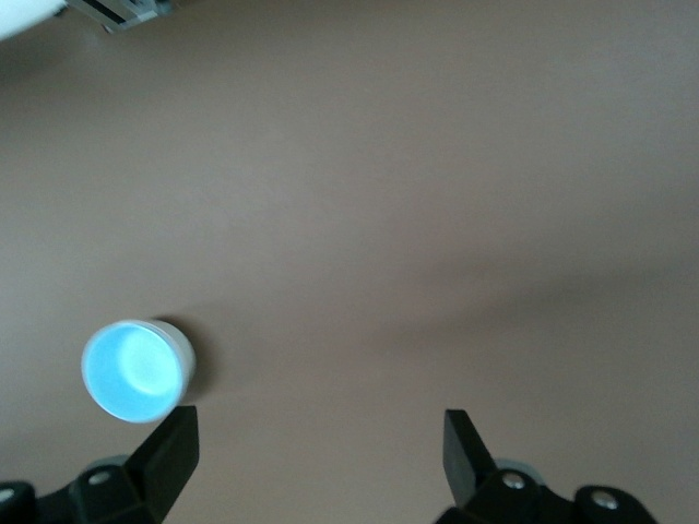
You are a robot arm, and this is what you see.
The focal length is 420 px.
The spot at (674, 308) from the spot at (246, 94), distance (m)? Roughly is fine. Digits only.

0.55

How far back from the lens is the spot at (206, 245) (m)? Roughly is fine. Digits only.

0.52

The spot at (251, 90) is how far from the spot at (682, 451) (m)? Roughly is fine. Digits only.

0.66

